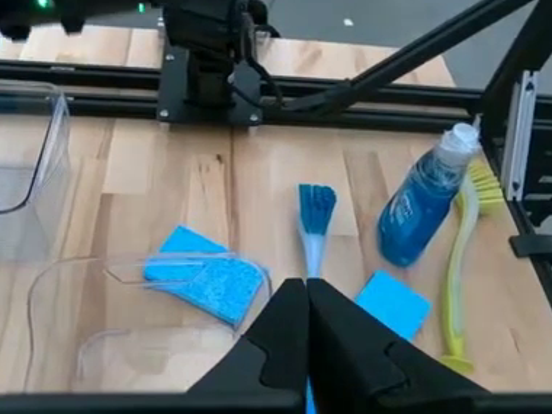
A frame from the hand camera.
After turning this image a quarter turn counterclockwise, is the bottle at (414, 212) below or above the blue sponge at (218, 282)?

above

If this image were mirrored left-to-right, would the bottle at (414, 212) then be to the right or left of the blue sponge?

left

